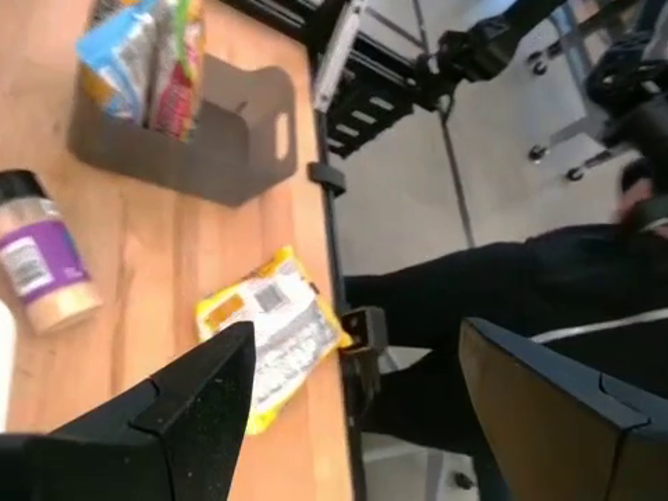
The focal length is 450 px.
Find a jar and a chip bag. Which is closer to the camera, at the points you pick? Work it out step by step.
Jar: at (38, 251), depth ≈ 29.9 cm
Chip bag: at (274, 334), depth ≈ 40.0 cm
Depths: 29.9 < 40.0
Closer to the camera: jar
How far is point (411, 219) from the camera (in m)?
2.147
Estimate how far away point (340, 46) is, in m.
0.593
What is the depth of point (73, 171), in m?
0.378
